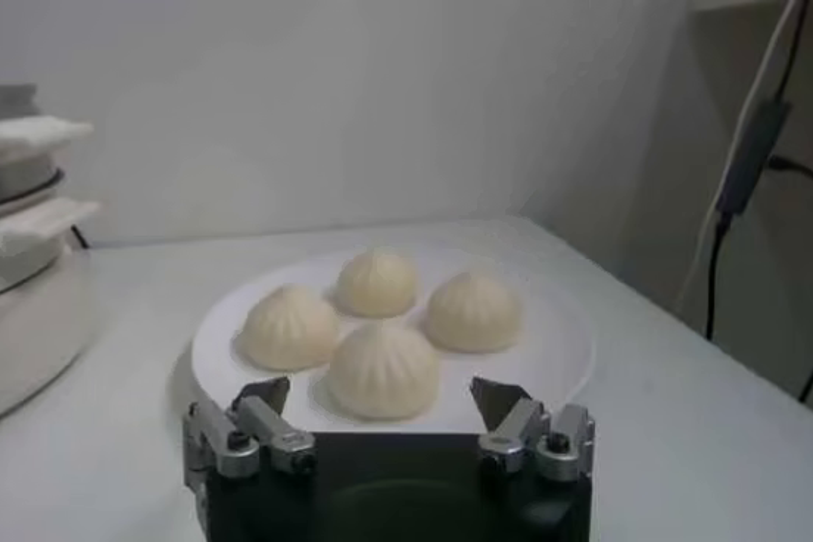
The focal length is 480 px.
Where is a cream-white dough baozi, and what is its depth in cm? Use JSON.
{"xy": [473, 311], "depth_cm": 38.9}
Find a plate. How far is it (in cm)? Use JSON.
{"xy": [548, 364], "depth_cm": 39.0}
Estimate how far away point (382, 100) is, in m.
0.640
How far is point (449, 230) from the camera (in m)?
0.703
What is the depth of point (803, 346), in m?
0.750
